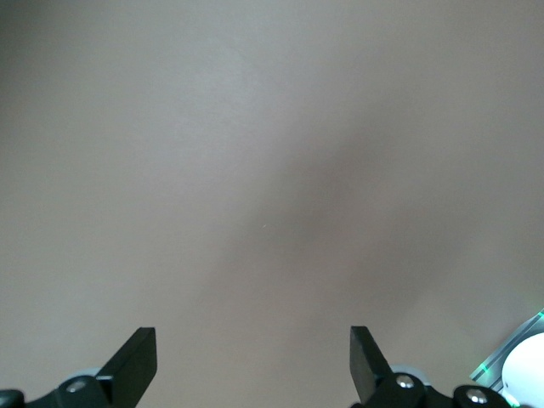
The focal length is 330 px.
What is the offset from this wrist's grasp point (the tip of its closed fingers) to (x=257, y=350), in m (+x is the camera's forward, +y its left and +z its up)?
(0.366, 0.017, -0.168)

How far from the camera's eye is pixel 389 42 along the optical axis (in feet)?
1.400

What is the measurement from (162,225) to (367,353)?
0.398 m

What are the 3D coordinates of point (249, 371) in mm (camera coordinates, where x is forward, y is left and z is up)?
(538, 41, -268)

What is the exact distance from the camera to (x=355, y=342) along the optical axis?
0.137 m

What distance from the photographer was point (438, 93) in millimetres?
447

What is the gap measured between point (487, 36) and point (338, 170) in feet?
0.856

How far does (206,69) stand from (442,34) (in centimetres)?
31.1

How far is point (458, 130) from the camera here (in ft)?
1.513

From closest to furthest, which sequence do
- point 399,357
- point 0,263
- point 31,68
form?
point 31,68, point 0,263, point 399,357

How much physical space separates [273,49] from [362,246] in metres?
0.302

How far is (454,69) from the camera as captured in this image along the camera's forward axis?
17.32 inches

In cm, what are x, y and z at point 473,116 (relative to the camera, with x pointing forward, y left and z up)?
(45.7, -27.8, 12.7)

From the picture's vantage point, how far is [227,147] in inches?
17.61

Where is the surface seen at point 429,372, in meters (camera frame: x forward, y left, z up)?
(0.562, -0.267, -0.284)

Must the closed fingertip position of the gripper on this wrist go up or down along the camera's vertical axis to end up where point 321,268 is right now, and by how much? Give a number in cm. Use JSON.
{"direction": "down", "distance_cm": 3.0}

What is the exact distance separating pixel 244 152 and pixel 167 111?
113 mm

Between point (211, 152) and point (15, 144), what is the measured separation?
0.835ft

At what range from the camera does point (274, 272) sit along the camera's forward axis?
49.8 cm

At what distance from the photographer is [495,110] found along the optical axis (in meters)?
0.457

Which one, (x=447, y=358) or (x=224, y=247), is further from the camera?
(x=447, y=358)

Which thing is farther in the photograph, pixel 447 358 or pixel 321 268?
pixel 447 358

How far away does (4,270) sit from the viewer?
0.470 meters

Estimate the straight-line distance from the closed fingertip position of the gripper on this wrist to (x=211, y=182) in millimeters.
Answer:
319

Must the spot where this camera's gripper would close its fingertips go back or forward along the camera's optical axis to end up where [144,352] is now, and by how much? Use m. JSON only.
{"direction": "back", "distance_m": 0.027}

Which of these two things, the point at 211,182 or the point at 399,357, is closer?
the point at 211,182

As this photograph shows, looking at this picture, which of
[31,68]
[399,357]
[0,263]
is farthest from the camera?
[399,357]
